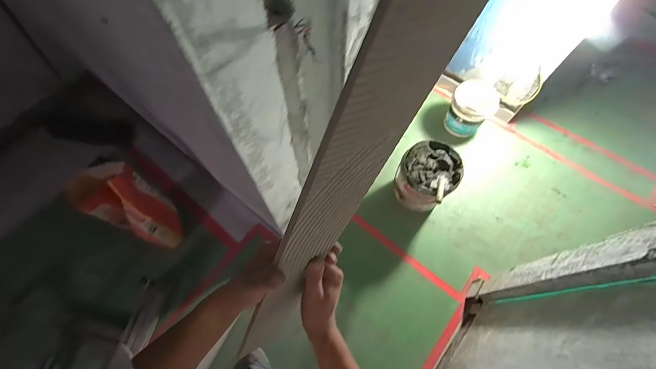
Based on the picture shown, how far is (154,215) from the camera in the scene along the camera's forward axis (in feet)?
4.98

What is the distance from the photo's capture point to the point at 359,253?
1.75m

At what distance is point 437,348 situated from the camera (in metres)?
1.51

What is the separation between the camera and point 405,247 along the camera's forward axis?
5.861 ft

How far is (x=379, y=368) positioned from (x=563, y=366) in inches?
38.72

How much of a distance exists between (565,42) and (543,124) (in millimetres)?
759

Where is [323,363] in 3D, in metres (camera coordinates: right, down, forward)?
(-0.008, 0.287, 0.468)

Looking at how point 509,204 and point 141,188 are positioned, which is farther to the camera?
point 509,204

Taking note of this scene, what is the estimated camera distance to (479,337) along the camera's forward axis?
1276 mm

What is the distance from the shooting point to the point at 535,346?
91.1 cm

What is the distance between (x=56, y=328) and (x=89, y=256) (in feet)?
1.25

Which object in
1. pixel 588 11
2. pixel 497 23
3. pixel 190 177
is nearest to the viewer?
pixel 588 11

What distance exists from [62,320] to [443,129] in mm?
2528

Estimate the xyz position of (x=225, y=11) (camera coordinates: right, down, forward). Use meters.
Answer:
(-0.188, -0.314, 0.541)

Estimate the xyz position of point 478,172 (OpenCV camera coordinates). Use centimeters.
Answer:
(96.6, -7.1, 191.5)

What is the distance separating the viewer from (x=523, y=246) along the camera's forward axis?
68.09 inches

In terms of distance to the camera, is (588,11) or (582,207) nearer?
(588,11)

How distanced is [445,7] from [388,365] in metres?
1.73

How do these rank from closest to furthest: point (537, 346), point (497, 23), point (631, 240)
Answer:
point (631, 240), point (537, 346), point (497, 23)

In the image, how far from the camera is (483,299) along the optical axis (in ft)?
4.68

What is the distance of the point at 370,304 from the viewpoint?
168.1 centimetres

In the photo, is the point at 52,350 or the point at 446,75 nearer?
the point at 52,350

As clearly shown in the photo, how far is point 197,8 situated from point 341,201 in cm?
42.2
